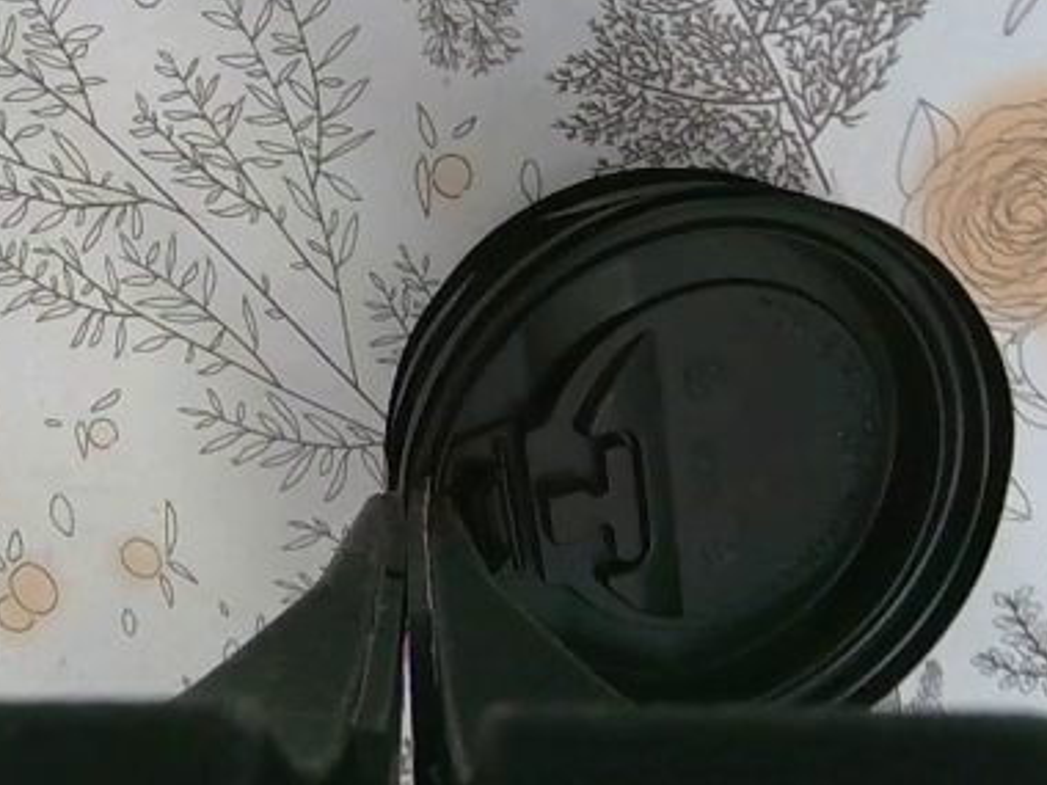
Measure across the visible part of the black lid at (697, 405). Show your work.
Physical size ~ 9.8 cm
Endpoints: (500, 229), (944, 625)
Size in the image = sqrt((944 - 500)**2 + (625 - 229)**2) = 595 px
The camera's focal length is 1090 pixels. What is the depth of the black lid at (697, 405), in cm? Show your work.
Depth = focal length * physical size / size in the image = 1090 * 9.8 / 595 = 18.0 cm
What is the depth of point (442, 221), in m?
0.19
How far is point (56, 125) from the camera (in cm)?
19.5
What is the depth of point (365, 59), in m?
0.19
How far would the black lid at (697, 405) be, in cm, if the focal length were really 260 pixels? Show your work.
Depth = focal length * physical size / size in the image = 260 * 9.8 / 595 = 4.3 cm
